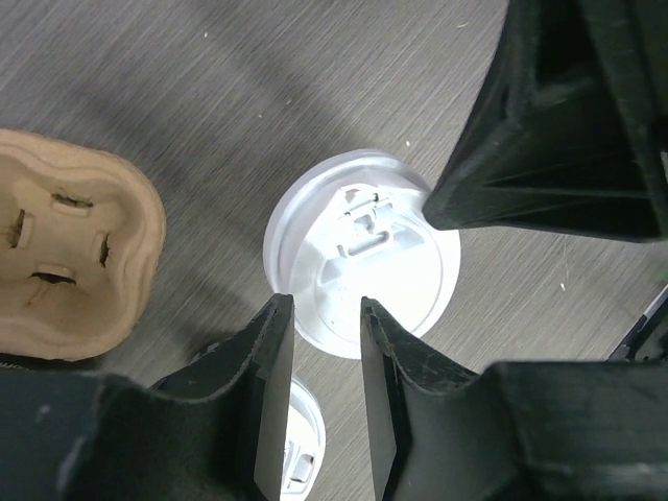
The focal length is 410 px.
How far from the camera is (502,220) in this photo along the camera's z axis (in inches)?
5.88

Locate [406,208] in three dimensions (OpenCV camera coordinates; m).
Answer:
(0.029, -0.018, 0.164)

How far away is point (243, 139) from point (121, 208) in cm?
8.7

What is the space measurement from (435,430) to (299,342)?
260 millimetres

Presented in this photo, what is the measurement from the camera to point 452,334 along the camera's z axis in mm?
337

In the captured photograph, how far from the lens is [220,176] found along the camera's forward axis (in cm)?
27.0

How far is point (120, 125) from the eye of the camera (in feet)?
0.82

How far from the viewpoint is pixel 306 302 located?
0.16 metres

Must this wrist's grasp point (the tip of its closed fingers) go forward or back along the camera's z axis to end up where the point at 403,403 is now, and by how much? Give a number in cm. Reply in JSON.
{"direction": "back", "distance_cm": 8.6}

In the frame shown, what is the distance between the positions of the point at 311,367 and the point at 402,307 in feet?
0.50

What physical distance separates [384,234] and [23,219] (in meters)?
0.20

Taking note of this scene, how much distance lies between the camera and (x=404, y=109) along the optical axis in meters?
0.30

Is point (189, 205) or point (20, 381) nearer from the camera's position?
point (20, 381)

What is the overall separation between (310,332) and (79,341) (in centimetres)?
12.5

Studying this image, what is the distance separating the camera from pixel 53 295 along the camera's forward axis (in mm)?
221

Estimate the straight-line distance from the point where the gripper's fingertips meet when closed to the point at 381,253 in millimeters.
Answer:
36

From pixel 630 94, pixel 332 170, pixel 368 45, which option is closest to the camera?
pixel 630 94

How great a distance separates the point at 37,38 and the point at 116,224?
0.377 ft

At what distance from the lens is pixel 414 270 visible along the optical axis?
176 mm

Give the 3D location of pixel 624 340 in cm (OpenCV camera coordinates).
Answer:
(27.9, 8.5, 39.0)

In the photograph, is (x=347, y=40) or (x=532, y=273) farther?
(x=532, y=273)

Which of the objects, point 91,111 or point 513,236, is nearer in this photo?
point 91,111

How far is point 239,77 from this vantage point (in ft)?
0.86

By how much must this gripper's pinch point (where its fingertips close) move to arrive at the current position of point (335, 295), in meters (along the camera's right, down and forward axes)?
(0.004, -0.001, 0.017)

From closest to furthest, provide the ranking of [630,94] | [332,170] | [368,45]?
[630,94], [332,170], [368,45]

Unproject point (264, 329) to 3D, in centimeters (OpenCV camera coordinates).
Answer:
(-1.8, 2.0, 10.6)

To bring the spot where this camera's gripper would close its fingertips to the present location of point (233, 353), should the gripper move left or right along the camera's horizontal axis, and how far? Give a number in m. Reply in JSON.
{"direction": "left", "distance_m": 0.019}
